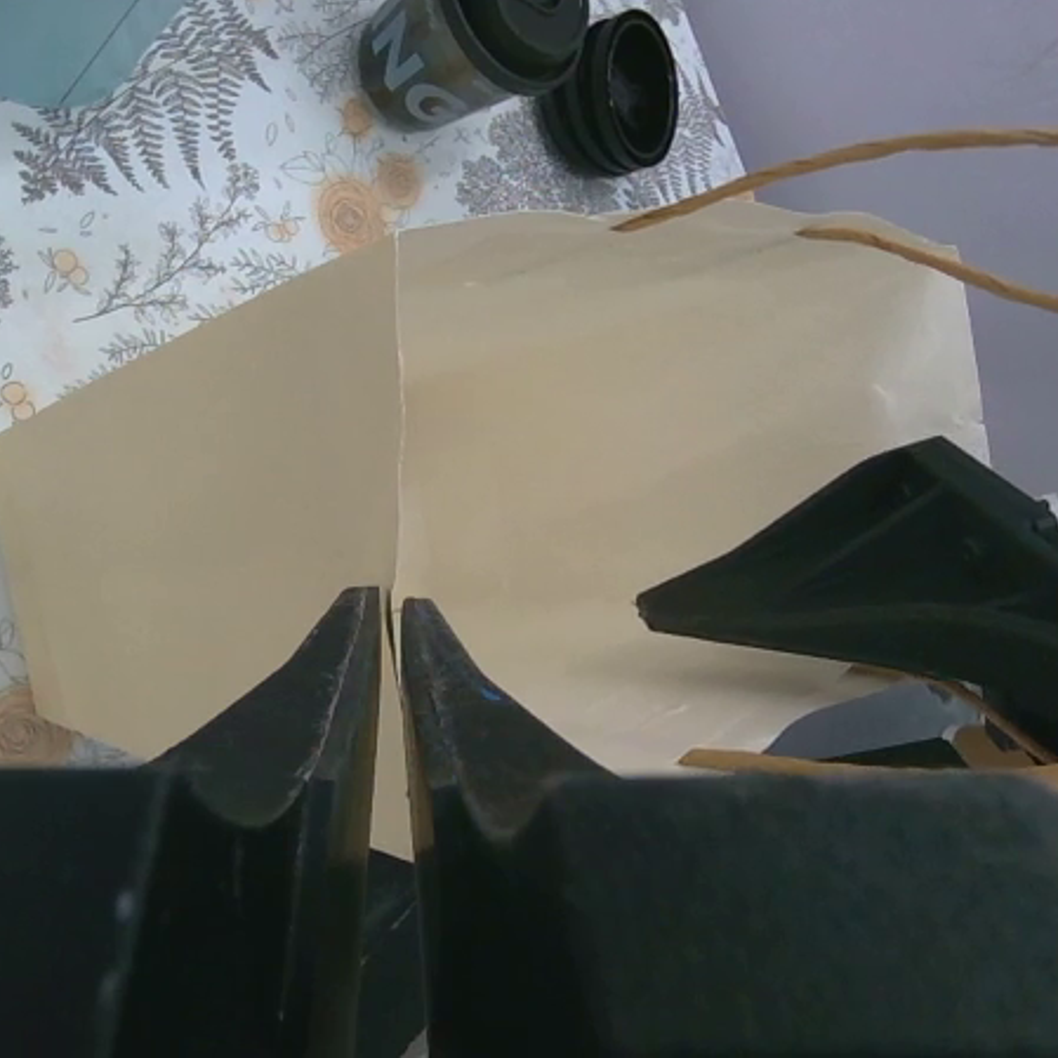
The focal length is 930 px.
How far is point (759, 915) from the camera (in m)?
0.030
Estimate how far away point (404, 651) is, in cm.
11.3
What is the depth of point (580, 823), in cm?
3.2
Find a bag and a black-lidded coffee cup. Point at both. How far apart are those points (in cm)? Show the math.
Bag: at (594, 364), depth ≈ 30.4 cm
Black-lidded coffee cup: at (486, 22), depth ≈ 40.5 cm
Offset in the image plane ≈ 16.8 cm
Depth offset = 40.5 − 30.4 = 10.1 cm
Straight-line distance = √(offset in the image plane² + depth offset²) = √(16.8² + 10.1²) = 19.6 cm
